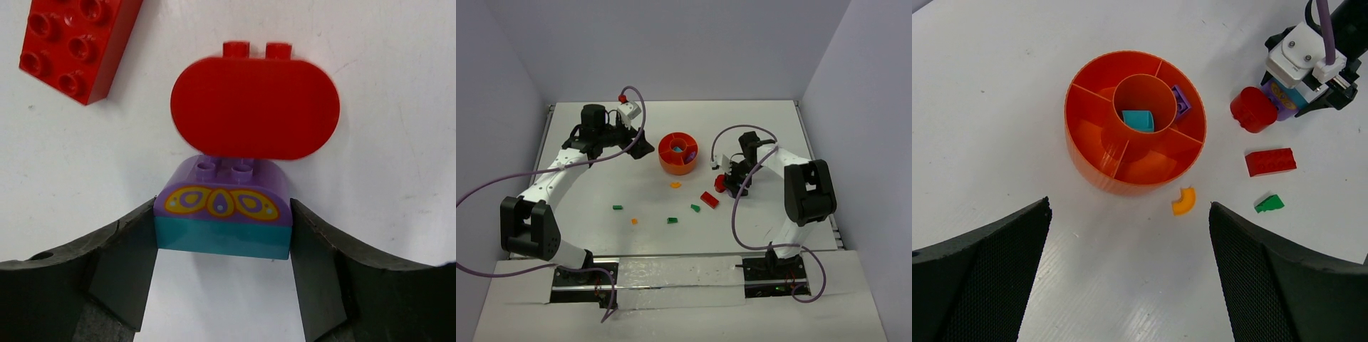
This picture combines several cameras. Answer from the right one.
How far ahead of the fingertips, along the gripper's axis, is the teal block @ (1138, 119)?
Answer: I'd say 0.150 meters.
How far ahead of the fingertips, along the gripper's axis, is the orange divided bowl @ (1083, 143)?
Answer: I'd say 0.158 meters.
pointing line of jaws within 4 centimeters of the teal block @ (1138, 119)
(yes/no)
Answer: no
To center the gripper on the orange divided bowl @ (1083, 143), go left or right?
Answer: That's left.
